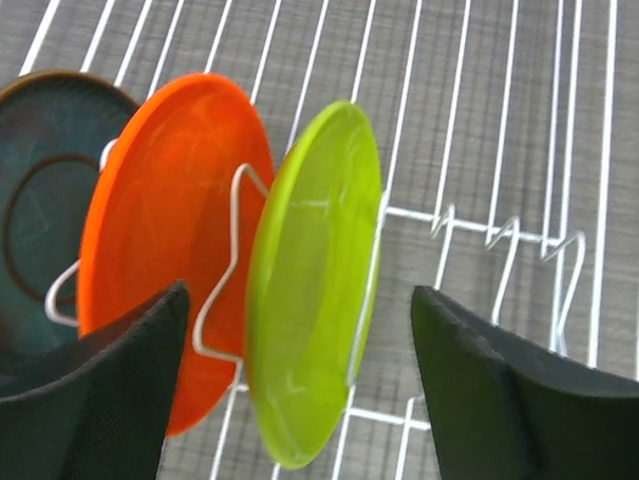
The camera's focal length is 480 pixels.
How far is the point at column 139, row 264 from where the picture was taken?
[A] 4.0 centimetres [B] 8.2 centimetres [C] 17.0 centimetres
Answer:
[C]
How far is the point at column 338, row 302 from where the picture was taken?
[A] 8.9 centimetres [B] 13.6 centimetres [C] 20.9 centimetres [D] 5.8 centimetres
Answer:
[C]
How far is the point at column 414, row 79 from where the picture was taken?
[A] 31.1 centimetres [B] 17.4 centimetres
Answer:
[A]
How far is the point at column 562, row 462 from where the picture was taken?
[A] 9.7 centimetres [B] 6.5 centimetres
Answer:
[B]
How far is the point at column 143, row 407 from where the picture was taken?
[A] 10.6 centimetres [B] 15.9 centimetres [C] 23.7 centimetres [D] 35.4 centimetres
Answer:
[A]
How far is the point at column 556, row 310 from where the picture was taken?
[A] 27.8 centimetres [B] 19.6 centimetres
Answer:
[A]
